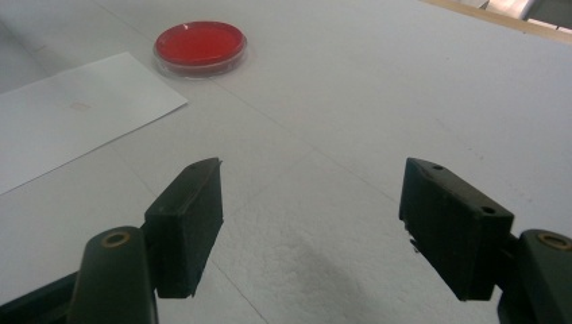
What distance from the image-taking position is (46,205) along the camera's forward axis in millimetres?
154

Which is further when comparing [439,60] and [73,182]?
[439,60]

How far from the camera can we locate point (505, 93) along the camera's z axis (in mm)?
239

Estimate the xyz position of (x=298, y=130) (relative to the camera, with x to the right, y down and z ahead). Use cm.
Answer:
(1.0, -2.2, 20.1)

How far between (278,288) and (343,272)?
31 mm

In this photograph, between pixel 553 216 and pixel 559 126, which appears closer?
pixel 553 216

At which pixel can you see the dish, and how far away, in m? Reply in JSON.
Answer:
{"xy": [201, 43], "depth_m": 0.251}

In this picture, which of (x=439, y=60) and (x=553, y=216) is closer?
(x=553, y=216)

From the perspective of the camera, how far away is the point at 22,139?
18.7 centimetres

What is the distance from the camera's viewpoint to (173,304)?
0.123 metres

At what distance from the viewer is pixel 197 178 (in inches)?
3.27

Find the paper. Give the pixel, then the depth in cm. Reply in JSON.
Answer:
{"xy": [73, 115], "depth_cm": 20.4}

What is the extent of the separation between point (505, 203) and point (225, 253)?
15.6 centimetres

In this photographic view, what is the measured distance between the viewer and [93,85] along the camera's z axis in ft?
0.750

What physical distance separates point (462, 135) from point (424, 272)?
113mm

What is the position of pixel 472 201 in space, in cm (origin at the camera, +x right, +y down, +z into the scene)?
(4.5, 0.9, 6.9)

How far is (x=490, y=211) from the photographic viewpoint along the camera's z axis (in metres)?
0.067

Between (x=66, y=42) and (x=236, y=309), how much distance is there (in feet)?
0.978

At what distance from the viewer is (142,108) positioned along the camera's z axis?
211 millimetres
